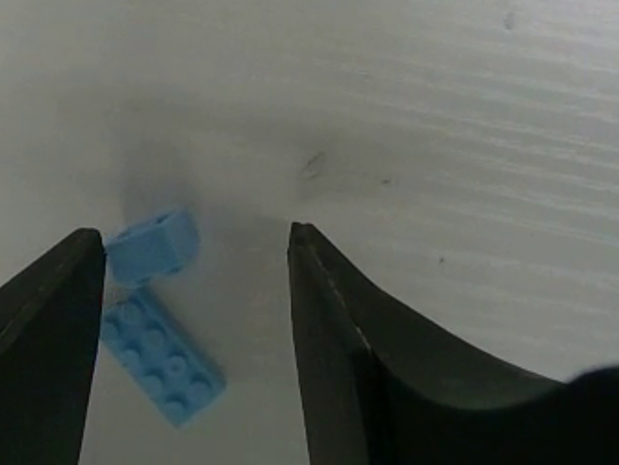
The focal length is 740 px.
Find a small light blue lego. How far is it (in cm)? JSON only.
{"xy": [152, 347], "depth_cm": 17.0}
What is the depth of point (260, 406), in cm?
17.0
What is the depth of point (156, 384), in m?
0.172
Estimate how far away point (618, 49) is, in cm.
14.3
